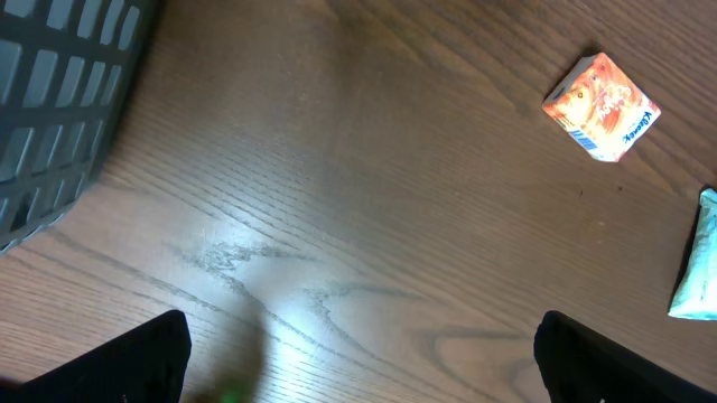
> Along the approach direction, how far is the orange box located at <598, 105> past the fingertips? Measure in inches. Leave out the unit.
8.4
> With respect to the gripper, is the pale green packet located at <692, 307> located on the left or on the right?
right
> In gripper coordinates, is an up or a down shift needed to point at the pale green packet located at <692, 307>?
down
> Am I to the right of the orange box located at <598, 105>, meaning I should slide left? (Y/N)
N
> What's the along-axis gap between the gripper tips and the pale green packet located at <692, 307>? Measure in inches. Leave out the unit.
8.4
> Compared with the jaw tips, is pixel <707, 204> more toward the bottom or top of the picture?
top
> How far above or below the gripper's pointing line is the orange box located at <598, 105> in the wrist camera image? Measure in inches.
up 0.7
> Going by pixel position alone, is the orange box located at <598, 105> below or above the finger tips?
above
